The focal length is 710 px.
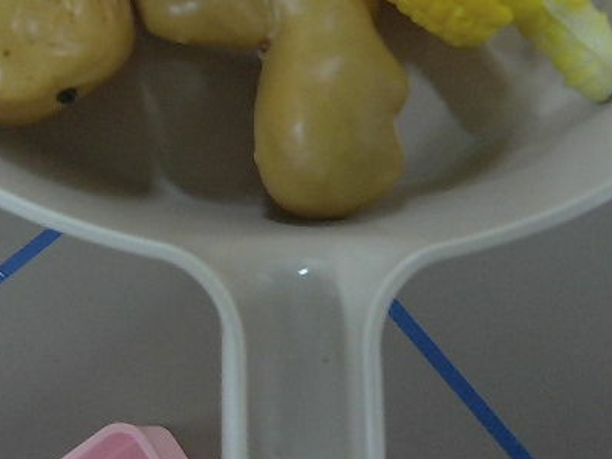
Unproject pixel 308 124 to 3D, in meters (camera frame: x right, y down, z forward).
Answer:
(0.000, -0.022, 0.152)

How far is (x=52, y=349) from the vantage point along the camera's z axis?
1.463ft

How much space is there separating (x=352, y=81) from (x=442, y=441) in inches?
13.26

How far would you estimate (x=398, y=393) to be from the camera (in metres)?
0.45

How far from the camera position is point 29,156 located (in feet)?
0.50

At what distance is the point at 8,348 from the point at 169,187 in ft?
1.07

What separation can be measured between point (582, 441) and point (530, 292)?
91 mm

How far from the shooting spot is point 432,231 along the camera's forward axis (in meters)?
0.15

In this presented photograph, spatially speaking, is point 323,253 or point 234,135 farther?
point 234,135

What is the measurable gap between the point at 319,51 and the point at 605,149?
0.07 metres

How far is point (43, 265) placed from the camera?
0.46 m

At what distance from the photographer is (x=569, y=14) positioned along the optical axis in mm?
165

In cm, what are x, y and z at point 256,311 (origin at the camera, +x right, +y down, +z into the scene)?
(-0.9, 1.5, 12.9)

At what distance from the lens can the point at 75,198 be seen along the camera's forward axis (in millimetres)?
144

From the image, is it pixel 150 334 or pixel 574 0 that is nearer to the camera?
pixel 574 0

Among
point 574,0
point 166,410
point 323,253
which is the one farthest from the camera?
point 166,410

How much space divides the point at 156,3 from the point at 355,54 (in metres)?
0.04

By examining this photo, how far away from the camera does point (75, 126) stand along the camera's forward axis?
167mm

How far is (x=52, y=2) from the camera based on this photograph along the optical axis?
13.5cm

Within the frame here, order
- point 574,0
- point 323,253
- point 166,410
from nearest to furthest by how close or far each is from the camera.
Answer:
point 323,253
point 574,0
point 166,410

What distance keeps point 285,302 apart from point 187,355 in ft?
1.09

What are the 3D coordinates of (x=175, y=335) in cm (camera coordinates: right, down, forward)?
(-8.3, 6.7, 44.9)

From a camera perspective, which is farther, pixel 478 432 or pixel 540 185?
pixel 478 432
